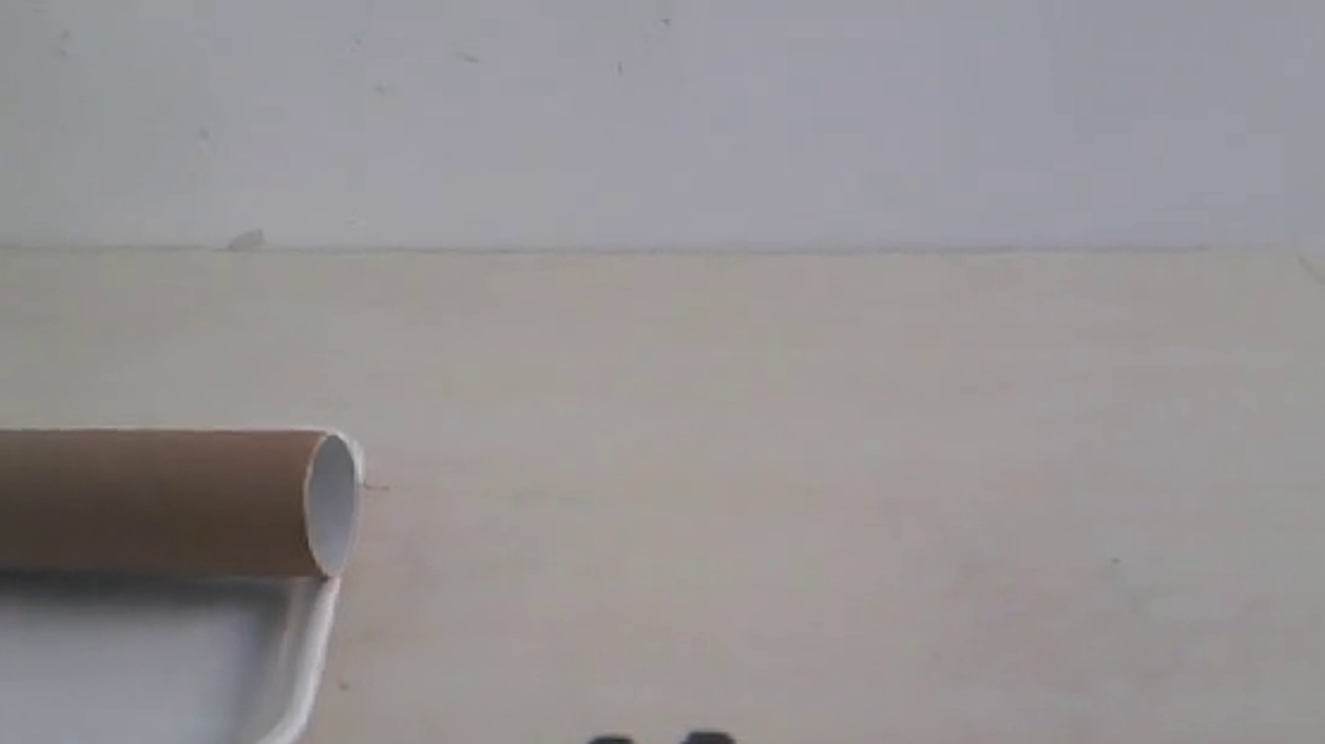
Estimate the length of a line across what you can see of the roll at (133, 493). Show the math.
Real size ≈ 4.4 cm
Endpoints: (133, 431), (133, 570)
Size in the image = 570 − 431 = 139 px
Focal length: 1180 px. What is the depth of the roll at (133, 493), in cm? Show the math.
Depth = focal length × real size ÷ size in the image = 1180 × 4.4 ÷ 139 = 37.4 cm
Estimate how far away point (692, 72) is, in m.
0.59
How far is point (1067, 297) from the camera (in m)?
0.60
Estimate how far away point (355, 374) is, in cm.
52.5
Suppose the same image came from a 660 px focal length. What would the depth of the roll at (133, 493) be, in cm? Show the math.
Depth = focal length × real size ÷ size in the image = 660 × 4.4 ÷ 139 = 20.9 cm
